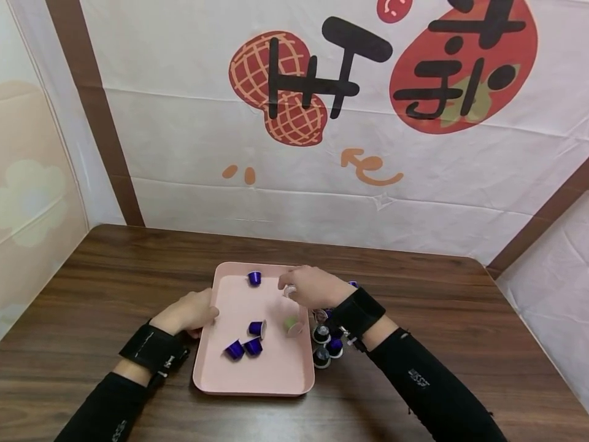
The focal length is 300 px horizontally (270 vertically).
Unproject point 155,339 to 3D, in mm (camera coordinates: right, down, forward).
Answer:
(-193, 183, 402)

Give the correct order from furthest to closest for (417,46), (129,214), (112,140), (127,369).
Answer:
(129,214), (112,140), (417,46), (127,369)

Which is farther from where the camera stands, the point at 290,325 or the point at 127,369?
the point at 290,325

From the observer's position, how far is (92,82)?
468 millimetres

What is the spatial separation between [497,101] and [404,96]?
17.3cm

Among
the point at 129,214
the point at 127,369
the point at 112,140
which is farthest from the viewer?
the point at 129,214

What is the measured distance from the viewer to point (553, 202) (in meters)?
0.689

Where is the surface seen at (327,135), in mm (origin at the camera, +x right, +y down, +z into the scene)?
(63, -184, 573)

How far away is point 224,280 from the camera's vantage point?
620 mm

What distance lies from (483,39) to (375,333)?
0.531 meters

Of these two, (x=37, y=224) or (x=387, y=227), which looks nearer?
(x=37, y=224)

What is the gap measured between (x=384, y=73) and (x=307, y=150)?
0.641 ft

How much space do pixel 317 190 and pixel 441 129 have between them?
27.4 centimetres

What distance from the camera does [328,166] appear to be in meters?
0.626

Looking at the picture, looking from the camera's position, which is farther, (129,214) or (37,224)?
(129,214)

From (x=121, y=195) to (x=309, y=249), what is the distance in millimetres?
462

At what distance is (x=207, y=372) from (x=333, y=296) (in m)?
0.256

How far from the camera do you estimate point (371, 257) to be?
2.526 feet

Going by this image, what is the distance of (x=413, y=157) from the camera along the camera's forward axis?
24.46 inches

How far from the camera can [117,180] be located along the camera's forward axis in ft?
2.029

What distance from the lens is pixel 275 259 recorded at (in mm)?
696

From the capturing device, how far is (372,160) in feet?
2.049

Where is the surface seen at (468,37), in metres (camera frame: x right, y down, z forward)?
(0.275, -0.321, 0.478)
